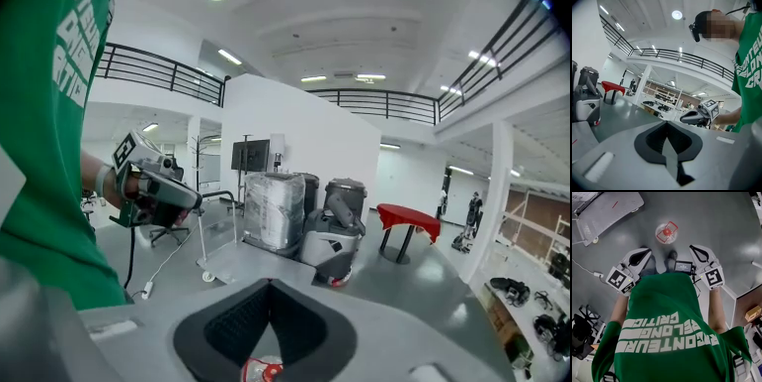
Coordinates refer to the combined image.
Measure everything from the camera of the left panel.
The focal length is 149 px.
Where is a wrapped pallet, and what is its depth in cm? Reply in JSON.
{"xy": [276, 209], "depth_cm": 161.2}
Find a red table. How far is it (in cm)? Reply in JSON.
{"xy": [408, 220], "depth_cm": 147.4}
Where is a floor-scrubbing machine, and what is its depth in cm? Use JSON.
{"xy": [334, 232], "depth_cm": 129.8}
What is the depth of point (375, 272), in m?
1.614
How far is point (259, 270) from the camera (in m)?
1.364
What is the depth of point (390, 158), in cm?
397.8
